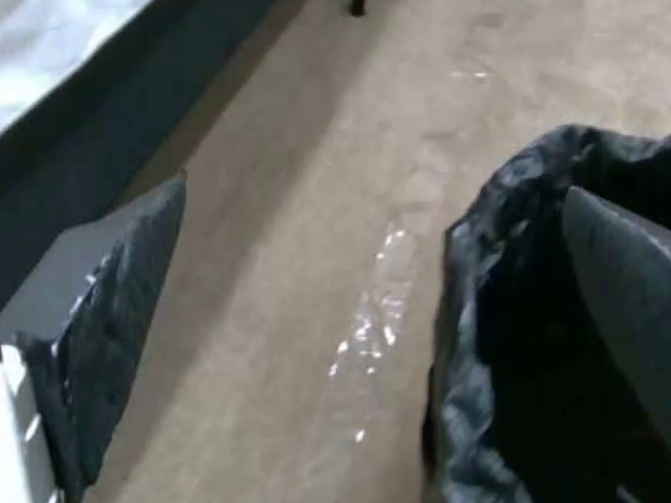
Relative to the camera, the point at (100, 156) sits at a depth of 32.1 cm.
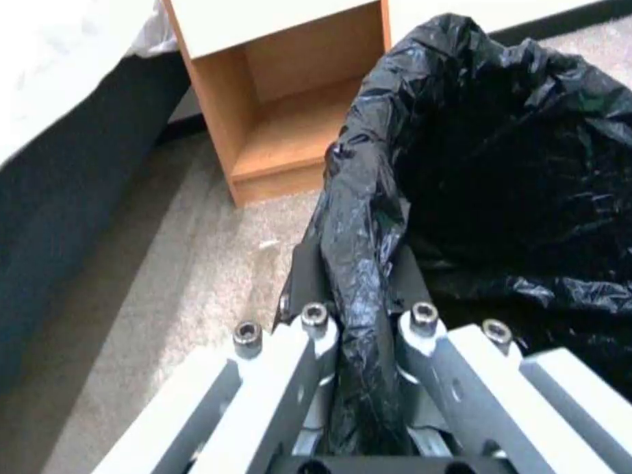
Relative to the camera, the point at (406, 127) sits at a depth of 14.7 cm.
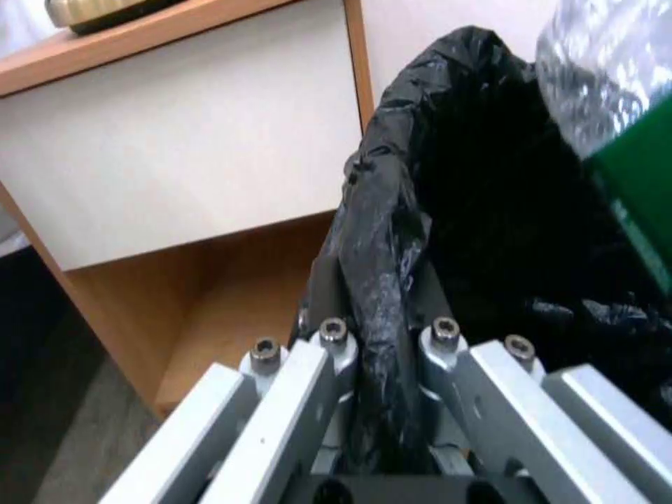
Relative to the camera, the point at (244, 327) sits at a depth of 58.2 cm.
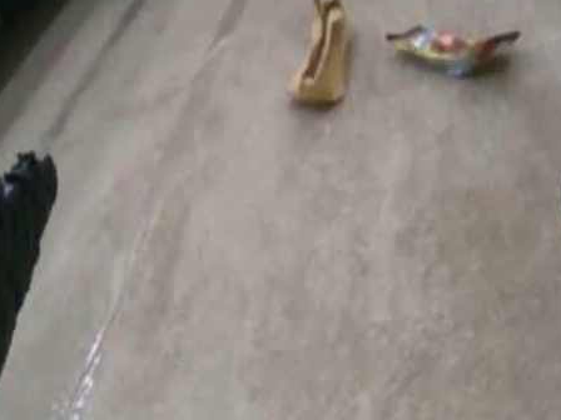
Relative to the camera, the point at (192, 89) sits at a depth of 107.2 cm.
